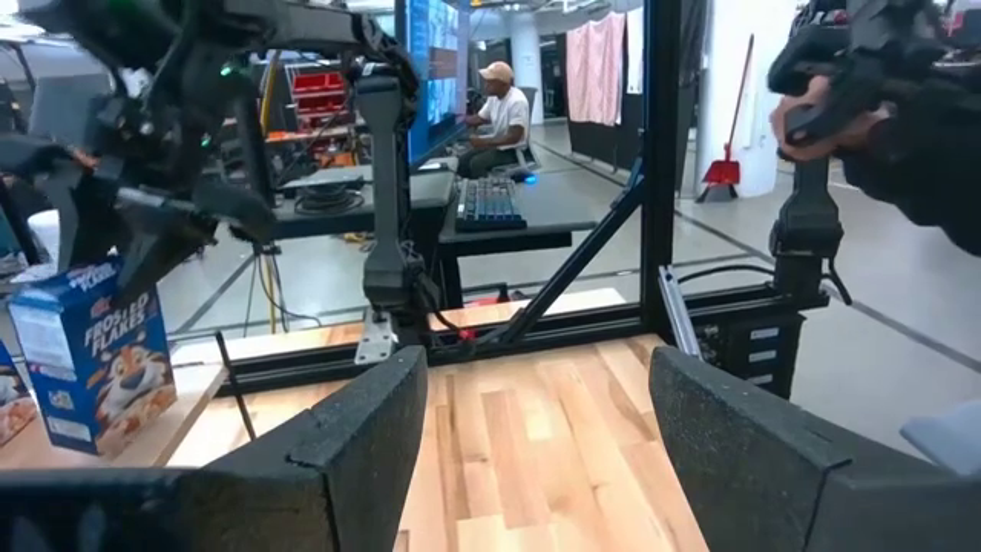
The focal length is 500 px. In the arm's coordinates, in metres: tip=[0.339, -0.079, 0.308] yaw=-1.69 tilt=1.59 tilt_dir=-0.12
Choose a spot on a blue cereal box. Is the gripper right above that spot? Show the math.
Blue cereal box: pixel (94, 345)
Where the gripper would land: below the image
Offset right in the image: about -0.285 m
Offset up in the image: about 0.196 m
Image right, in the arm's axes = (cos(yaw), sin(yaw)) = (cos(-1.69), sin(-1.69)) = (-0.119, -0.993)
Image up, in the arm's axes = (-sin(yaw), cos(yaw)) = (0.993, -0.119)
Move = offset right * image right + offset up * image up = -0.285 * (-0.119, -0.993) + 0.196 * (0.993, -0.119) = (0.229, 0.260) m
New position = tip + move = (0.339, -0.079) + (0.229, 0.260) = (0.568, 0.181) m
Distance to move = sqrt(0.229^2 + 0.260^2) = 0.346 m
Lined up (within 0.02 m)? 0.346 >= 0.02, so no
